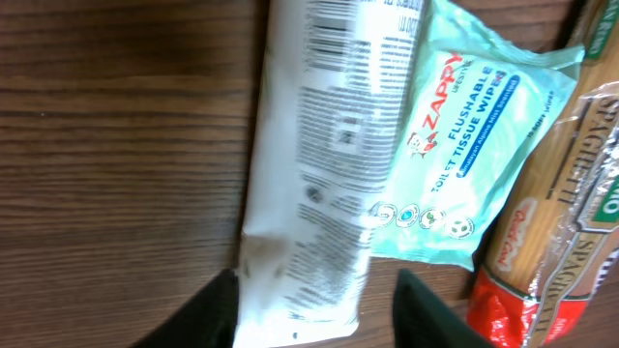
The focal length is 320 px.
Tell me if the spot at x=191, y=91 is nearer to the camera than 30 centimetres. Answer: Yes
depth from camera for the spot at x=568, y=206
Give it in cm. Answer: 16.0
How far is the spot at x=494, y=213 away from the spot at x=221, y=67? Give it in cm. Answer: 15.5
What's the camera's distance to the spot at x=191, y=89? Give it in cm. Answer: 13.5
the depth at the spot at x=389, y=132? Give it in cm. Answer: 11.5
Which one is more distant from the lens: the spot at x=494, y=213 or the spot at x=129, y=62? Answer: spot at x=494, y=213
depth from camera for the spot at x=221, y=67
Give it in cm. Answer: 13.3
